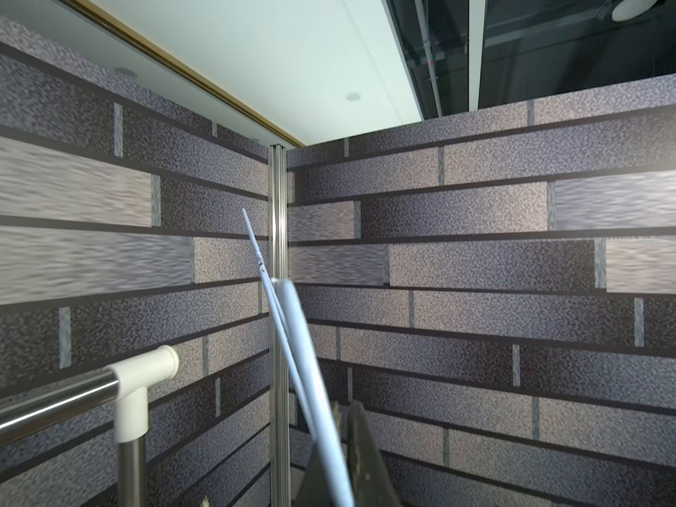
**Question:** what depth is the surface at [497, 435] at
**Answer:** 52.3 centimeters

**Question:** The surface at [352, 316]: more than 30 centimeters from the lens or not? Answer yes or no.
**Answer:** yes

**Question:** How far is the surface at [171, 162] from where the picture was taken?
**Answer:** 49.1 centimeters

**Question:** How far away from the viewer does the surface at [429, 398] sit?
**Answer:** 57.3 centimeters

